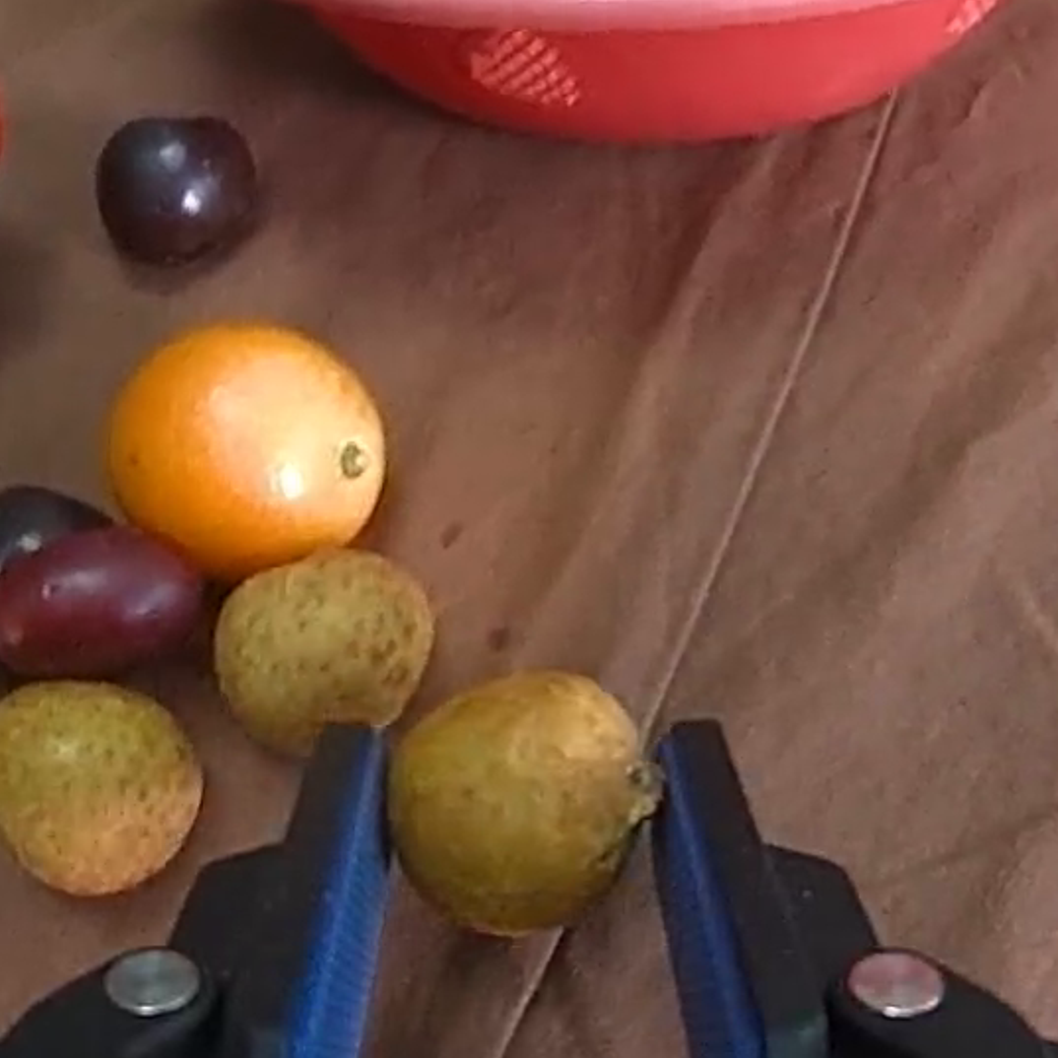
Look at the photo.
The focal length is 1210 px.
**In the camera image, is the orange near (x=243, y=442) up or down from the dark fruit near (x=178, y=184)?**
Down.

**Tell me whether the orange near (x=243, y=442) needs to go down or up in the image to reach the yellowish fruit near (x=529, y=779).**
Down.

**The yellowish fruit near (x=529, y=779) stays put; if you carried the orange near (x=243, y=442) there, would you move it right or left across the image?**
Right.

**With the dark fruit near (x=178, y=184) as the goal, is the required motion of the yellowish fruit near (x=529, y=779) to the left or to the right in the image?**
Left.

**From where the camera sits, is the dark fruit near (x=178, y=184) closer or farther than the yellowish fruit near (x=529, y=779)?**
Farther.

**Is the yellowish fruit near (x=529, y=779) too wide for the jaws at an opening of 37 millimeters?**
No.

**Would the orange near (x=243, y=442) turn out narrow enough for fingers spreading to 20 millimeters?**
No.

